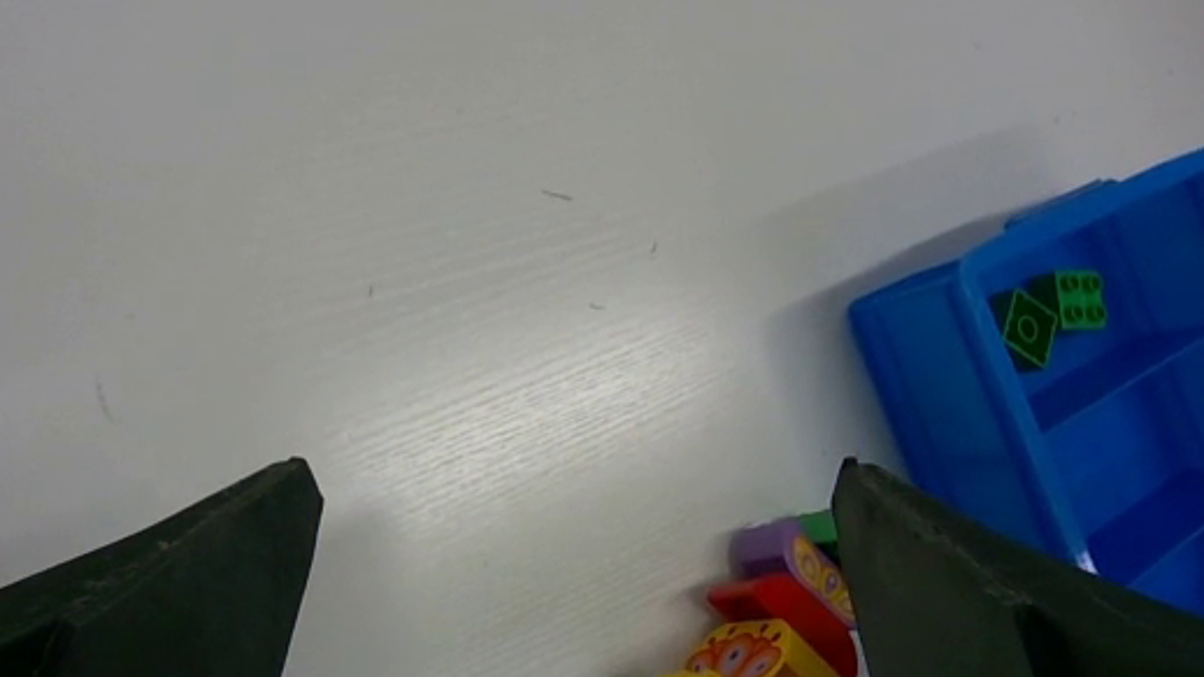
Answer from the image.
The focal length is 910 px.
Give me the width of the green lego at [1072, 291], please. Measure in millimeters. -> 36 mm
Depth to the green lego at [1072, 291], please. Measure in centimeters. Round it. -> The green lego at [1072, 291] sits about 48 cm away.
